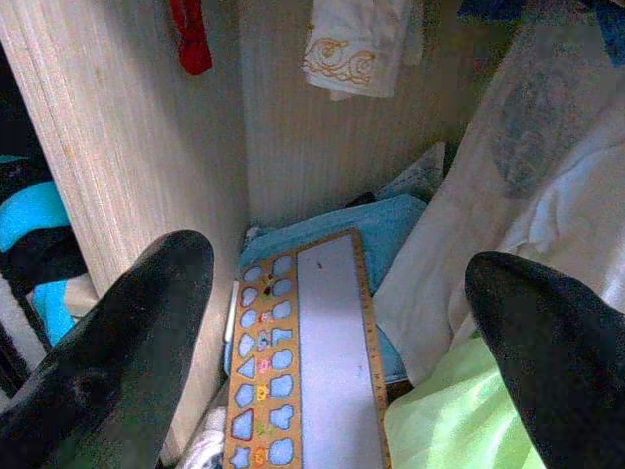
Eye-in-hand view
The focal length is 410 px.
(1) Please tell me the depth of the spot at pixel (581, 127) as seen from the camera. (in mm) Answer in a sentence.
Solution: Relative to the camera, the spot at pixel (581, 127) sits at a depth of 283 mm.
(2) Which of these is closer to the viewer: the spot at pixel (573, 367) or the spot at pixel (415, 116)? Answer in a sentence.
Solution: Between the spot at pixel (415, 116) and the spot at pixel (573, 367), the nearer to the camera turns out to be the spot at pixel (573, 367).
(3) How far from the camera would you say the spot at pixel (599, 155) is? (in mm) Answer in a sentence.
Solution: Relative to the camera, the spot at pixel (599, 155) sits at a depth of 244 mm.
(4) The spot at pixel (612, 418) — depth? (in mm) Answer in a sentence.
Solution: The spot at pixel (612, 418) has a depth from the camera of 56 mm.
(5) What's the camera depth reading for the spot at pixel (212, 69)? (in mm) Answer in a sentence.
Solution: The spot at pixel (212, 69) appears at a camera distance of 433 mm.
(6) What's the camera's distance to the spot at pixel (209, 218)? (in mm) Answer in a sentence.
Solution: The distance between the lens and the spot at pixel (209, 218) is 479 mm.
